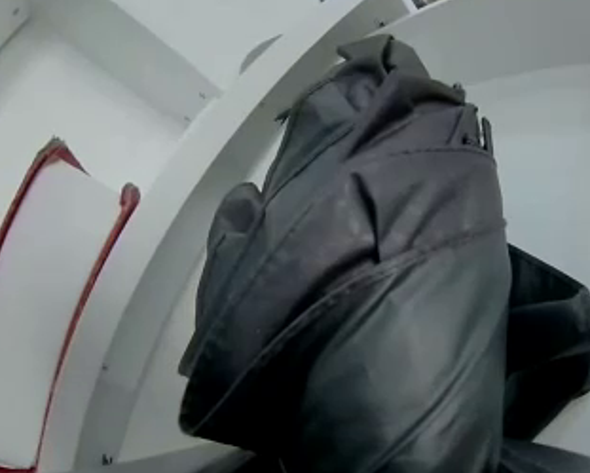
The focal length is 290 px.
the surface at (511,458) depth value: 0.051 m
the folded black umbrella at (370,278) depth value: 0.069 m
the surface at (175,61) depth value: 0.491 m
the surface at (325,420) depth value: 0.068 m
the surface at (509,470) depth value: 0.048 m
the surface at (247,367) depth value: 0.076 m
